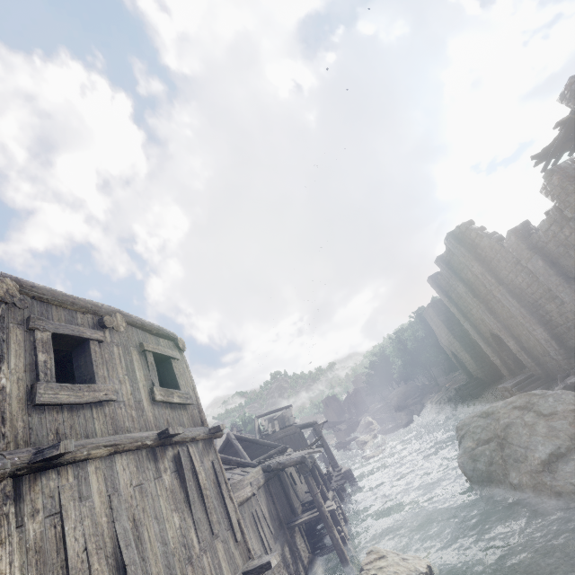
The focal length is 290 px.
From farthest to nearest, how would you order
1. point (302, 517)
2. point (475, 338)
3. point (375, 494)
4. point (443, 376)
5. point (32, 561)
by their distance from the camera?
point (443, 376)
point (475, 338)
point (375, 494)
point (302, 517)
point (32, 561)

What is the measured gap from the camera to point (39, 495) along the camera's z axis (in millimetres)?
3326

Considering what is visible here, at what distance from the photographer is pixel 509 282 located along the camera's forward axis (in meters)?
20.5

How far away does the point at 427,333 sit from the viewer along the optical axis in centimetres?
4622

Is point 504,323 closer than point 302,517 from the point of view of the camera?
No

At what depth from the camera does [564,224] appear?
14.3 m

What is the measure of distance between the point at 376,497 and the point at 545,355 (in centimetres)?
1640

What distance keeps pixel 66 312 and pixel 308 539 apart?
18.5m

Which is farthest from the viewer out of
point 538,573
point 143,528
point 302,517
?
point 302,517

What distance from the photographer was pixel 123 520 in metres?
4.00

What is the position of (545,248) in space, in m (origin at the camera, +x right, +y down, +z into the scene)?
(14.54, -2.20, 16.19)

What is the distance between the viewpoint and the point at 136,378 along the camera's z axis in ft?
19.4

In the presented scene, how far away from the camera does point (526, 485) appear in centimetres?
1145

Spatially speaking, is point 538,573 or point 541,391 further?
point 541,391

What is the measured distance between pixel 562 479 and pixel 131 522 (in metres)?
13.8

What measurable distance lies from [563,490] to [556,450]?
55.4 inches

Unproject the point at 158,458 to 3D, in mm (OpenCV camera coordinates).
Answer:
(-2349, 3118, 5238)

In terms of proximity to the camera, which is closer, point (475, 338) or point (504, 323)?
point (504, 323)

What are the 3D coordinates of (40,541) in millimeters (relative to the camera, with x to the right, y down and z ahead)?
(-2669, 2747, 3111)

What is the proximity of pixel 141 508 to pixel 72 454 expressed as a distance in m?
1.43

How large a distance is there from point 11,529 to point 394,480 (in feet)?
89.5

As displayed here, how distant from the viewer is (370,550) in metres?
10.3

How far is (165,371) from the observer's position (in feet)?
23.9
